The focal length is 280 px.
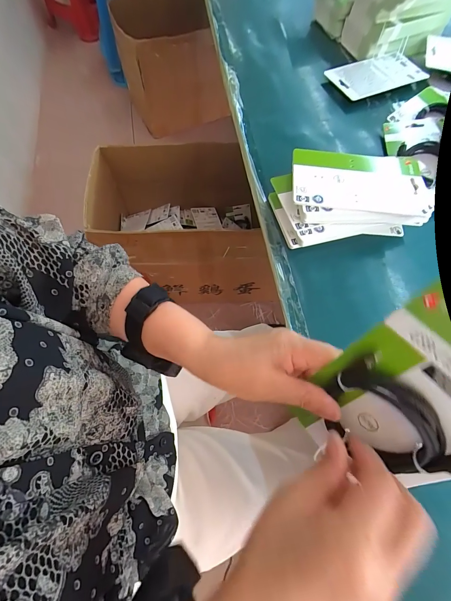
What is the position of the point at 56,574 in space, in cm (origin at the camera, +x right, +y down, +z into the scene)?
(-10.8, 17.6, 18.0)

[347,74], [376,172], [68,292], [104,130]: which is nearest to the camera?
[68,292]

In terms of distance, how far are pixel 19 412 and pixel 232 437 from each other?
0.40 meters

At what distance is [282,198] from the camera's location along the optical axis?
410 millimetres

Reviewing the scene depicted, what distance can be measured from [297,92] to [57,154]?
187.2 cm

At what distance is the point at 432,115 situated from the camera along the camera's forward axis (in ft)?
1.66

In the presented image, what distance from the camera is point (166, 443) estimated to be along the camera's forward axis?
36.6 cm

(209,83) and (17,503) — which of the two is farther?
(209,83)

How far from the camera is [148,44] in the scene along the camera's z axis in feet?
3.70

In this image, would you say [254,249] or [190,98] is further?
[190,98]

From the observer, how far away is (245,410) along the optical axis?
3.325ft

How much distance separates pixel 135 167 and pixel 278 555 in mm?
986

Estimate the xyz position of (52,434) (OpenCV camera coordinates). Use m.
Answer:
(-0.122, 0.095, 0.198)

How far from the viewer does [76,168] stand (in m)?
1.85

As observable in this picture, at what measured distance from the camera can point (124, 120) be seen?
66.89 inches

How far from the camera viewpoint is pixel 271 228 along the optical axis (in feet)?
1.40

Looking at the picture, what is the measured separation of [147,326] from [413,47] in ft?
2.71

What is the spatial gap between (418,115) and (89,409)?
2.266ft

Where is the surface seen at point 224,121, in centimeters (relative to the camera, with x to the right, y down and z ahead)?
(-0.6, -101.7, 160.0)

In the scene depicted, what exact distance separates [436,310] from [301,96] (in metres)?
0.54

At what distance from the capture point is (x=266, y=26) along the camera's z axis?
0.64 metres

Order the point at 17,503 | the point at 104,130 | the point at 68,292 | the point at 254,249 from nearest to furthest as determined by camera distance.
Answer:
the point at 17,503, the point at 68,292, the point at 254,249, the point at 104,130

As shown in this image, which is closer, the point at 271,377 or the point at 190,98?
the point at 271,377
